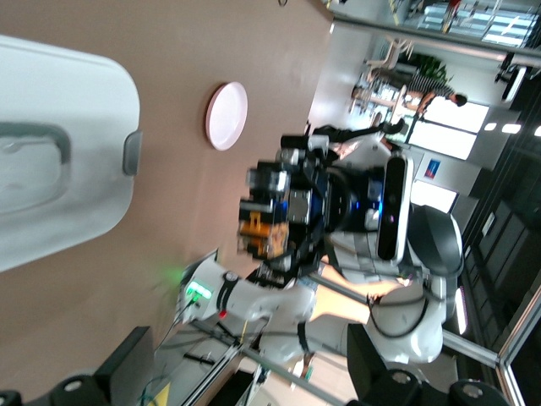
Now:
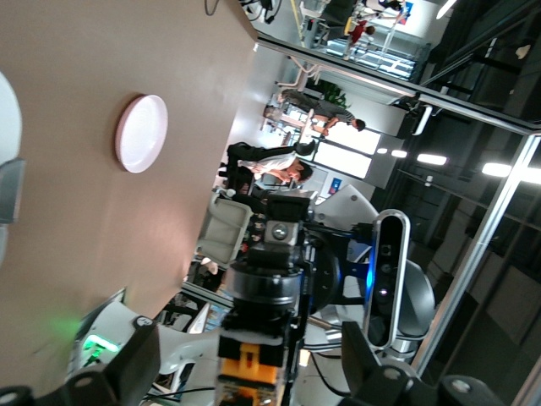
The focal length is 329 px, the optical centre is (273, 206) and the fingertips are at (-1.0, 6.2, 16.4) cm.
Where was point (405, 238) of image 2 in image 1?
[407, 175]
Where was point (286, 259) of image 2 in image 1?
[280, 164]
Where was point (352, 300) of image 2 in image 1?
[370, 228]
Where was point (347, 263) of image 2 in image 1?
[367, 199]
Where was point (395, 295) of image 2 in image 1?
[399, 220]
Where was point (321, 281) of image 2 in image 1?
[337, 208]
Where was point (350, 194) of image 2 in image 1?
[372, 145]
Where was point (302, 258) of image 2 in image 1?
[303, 175]
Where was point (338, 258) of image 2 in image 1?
[356, 193]
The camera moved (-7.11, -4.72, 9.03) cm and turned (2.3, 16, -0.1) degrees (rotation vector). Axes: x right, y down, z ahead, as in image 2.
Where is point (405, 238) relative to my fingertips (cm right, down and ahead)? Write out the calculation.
In image 1: (407, 175)
Lens distortion: small
With the camera's turn undone = (407, 175) rotated by (-2.3, -16, 0.1) degrees = (308, 190)
Parallax in x = 308 - 405 = -97 px
Pixels from centre = 308 - 273 = 35 px
Depth = (focal length * move right - pixels from centre * move ahead) / parallax = (329 * (-7.11) - 35 * 9.03) / (-97) = (-2339.19 - 316.05) / (-97) = -2655.24 / (-97) = 27.4 cm
Right of the camera = (x - centre x) * depth / focal length = (405 - 273) * 27.4 / 329 = 11.0 cm
Down from the camera = (y - centre y) * depth / focal length = (238 - 206) * 27.4 / 329 = 2.7 cm
From the fingertips = (right, down, depth) - fingertips = (11.0, 2.7, 27.4) - (-1.0, 6.2, 16.4) = (12.0, -3.5, 11.0) cm
Would closing now pinch that exact spot? no
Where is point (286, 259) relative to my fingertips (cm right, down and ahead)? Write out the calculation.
In image 1: (280, 164)
Lens distortion: small
With the camera's turn undone = (280, 164) rotated by (-2.3, -16, 0.1) degrees = (186, 176)
Parallax in x = 186 - 286 = -100 px
Pixels from centre = 186 - 273 = -87 px
Depth = (focal length * move right - pixels from centre * move ahead) / parallax = (329 * (-7.11) - (-87) * 9.03) / (-100) = (-2339.19 - (-785.61)) / (-100) = -1553.58 / (-100) = 15.5 cm
Right of the camera = (x - centre x) * depth / focal length = (286 - 273) * 15.5 / 329 = 0.6 cm
Down from the camera = (y - centre y) * depth / focal length = (259 - 206) * 15.5 / 329 = 2.5 cm
From the fingertips = (right, down, depth) - fingertips = (0.6, 2.5, 15.5) - (-1.0, 6.2, 16.4) = (1.6, -3.7, -0.9) cm
Would closing now pinch that exact spot? no
